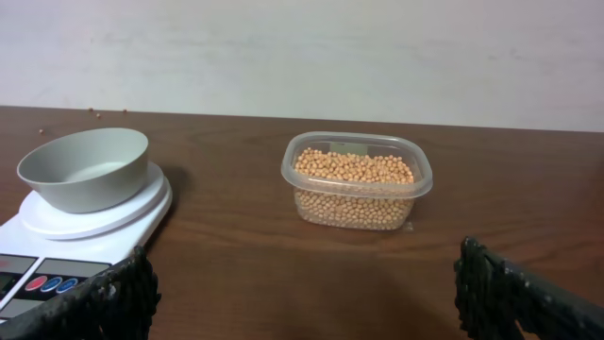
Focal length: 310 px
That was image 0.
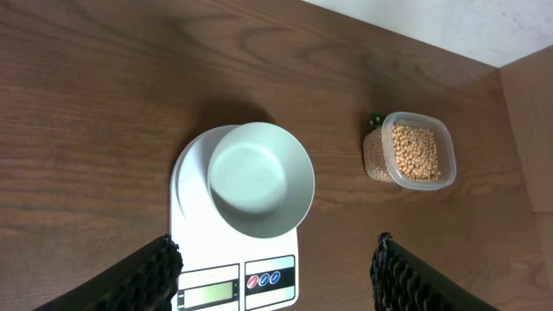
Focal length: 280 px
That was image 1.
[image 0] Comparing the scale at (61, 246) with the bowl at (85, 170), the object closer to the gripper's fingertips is the scale.
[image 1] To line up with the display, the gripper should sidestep left.
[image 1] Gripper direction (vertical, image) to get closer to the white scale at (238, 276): down.
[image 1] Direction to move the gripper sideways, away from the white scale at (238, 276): right.
